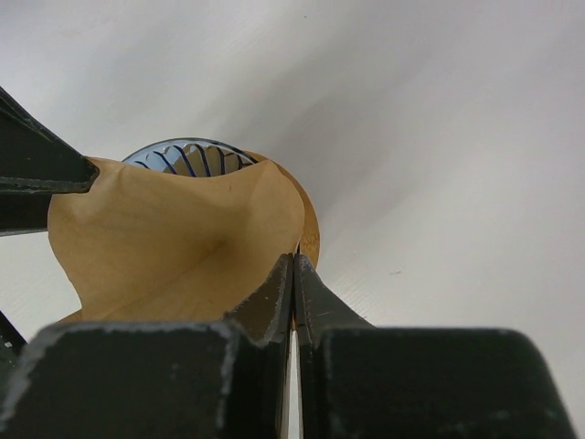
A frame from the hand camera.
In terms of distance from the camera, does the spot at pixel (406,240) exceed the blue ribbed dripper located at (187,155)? yes
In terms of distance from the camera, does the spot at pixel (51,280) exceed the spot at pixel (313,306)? yes
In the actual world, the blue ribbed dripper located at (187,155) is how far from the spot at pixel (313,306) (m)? approx. 0.108 metres
